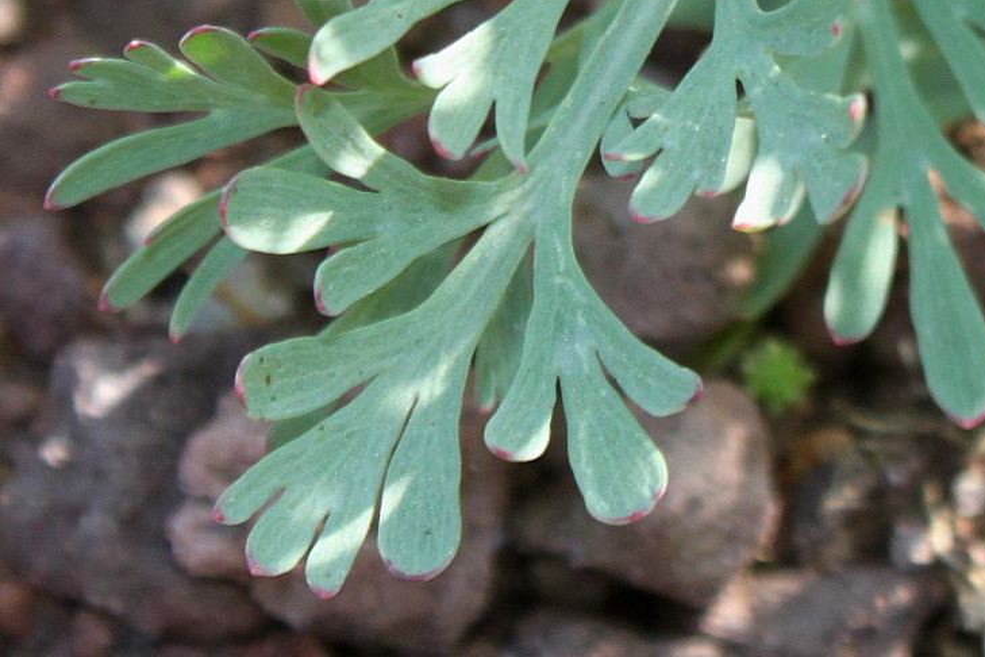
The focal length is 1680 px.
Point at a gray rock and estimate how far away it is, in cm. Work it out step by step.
Pixel: (688, 513)
Edges: (572, 564), (769, 456)
Span in pixels = √((769 − 572)² + (564 − 456)²) = 225 px
Actual span ≈ 1.7 cm
Distance from the camera = focal length × actual span ÷ span in pixels = 1680 × 1.7 ÷ 225 = 12.7 cm
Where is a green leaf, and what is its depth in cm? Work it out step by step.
Pixel: (368, 433)
Edges: (284, 571), (492, 230)
Span in pixels = √((492 − 284)² + (571 − 230)²) = 399 px
Actual span ≈ 2.5 cm
Distance from the camera = focal length × actual span ÷ span in pixels = 1680 × 2.5 ÷ 399 = 10.5 cm
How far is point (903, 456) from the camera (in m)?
0.134
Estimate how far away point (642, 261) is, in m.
0.133
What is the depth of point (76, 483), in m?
0.129
